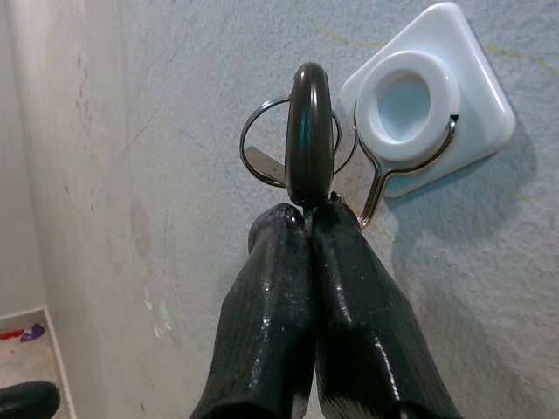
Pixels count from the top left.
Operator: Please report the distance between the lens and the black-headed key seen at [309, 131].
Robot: 8.4 centimeters.
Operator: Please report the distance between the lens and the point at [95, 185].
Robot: 43.4 centimeters.
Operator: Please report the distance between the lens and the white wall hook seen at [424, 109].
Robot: 9.4 centimeters.
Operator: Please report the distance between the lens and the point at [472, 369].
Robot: 9.7 centimeters.
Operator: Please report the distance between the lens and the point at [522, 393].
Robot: 8.8 centimeters.
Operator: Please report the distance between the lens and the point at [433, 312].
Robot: 10.4 centimeters.
